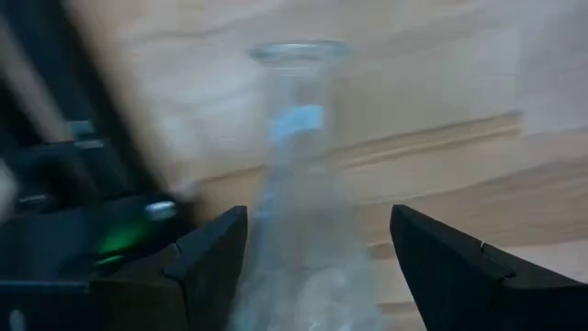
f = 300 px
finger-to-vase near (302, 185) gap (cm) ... 4.5
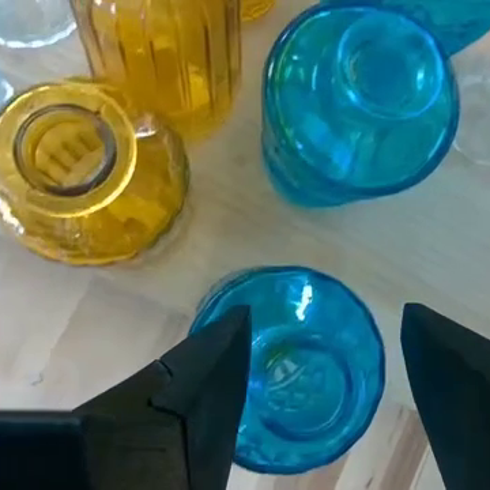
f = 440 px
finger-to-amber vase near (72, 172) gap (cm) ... 7.8
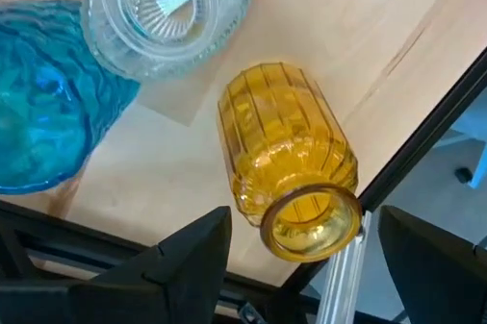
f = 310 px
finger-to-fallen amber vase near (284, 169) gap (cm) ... 2.1
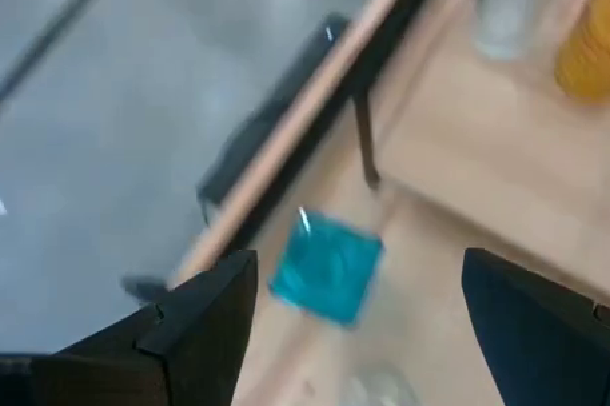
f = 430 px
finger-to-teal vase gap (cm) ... 20.2
